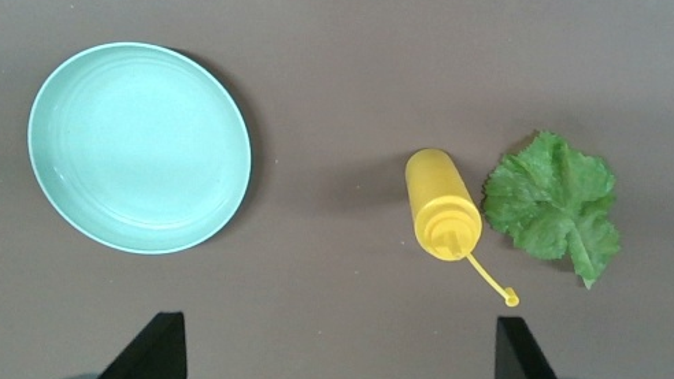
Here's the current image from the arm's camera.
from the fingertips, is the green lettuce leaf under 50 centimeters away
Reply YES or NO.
YES.

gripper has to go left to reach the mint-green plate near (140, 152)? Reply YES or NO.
YES.

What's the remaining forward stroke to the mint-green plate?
About 33.3 centimeters.

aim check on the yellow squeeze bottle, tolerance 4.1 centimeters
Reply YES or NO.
NO.

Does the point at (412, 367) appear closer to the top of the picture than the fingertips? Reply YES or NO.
NO.

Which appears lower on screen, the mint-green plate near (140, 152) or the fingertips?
The fingertips are lower in the picture.

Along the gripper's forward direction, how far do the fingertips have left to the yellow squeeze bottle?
19.6 centimeters from the fingertips.

